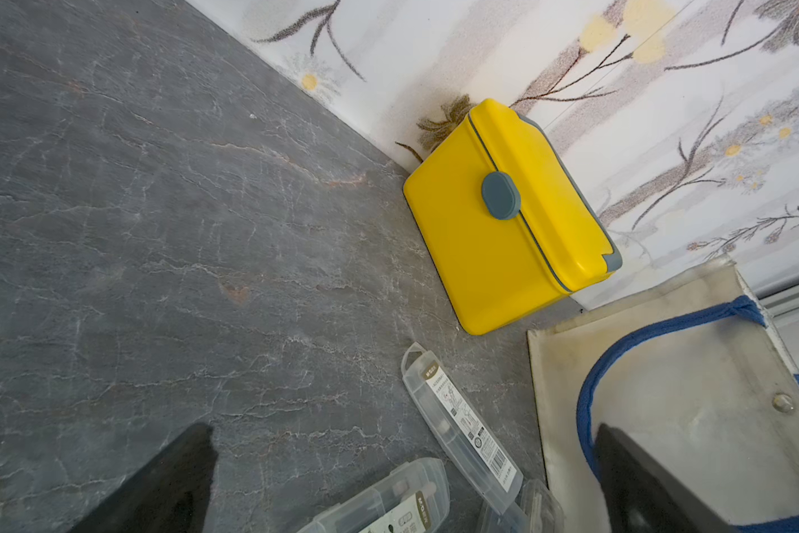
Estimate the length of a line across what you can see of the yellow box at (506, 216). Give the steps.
Actual span ≈ 19.9 cm
Opposite edges: (463, 121), (547, 305)
Span in pixels = √((547 - 463)² + (305 - 121)²) = 202 px
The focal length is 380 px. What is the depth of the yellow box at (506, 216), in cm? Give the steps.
Depth = focal length · actual span / span in pixels = 380 · 19.9 / 202 = 37.4 cm
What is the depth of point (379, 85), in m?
0.48
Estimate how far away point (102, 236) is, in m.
0.23
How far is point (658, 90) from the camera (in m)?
0.48
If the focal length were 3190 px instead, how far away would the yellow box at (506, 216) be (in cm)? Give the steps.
Depth = focal length · actual span / span in pixels = 3190 · 19.9 / 202 = 314.3 cm
